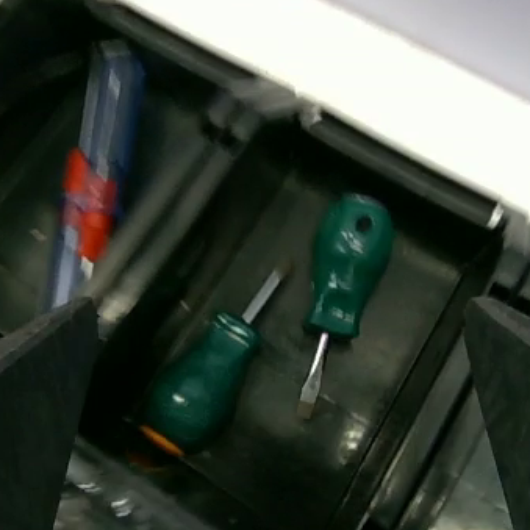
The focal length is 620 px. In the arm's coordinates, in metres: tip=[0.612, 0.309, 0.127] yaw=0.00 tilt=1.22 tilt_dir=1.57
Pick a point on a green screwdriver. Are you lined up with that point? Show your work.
Green screwdriver: pixel (352, 244)
Spot straight below the gripper: (286, 380)
Offset right in the picture ~ 0.030 m
Offset up in the picture ~ 0.053 m
Picture right, in the arm's axes = (cos(yaw), sin(yaw)) = (cos(0.00), sin(0.00)) = (1.000, 0.000)
Picture up, in the arm's axes = (-sin(yaw), cos(yaw)) = (0.000, 1.000)
Move = offset right * picture right + offset up * picture up = 0.030 * (1.000, 0.000) + 0.053 * (0.000, 1.000) = (0.030, 0.053) m
Target = tip + move = (0.612, 0.309) + (0.030, 0.053) = (0.642, 0.362) m
Length of the move = sqrt(0.030**2 + 0.053**2) = 0.061 m
Lined up (within 0.02 m)? 0.061 >= 0.02, so no
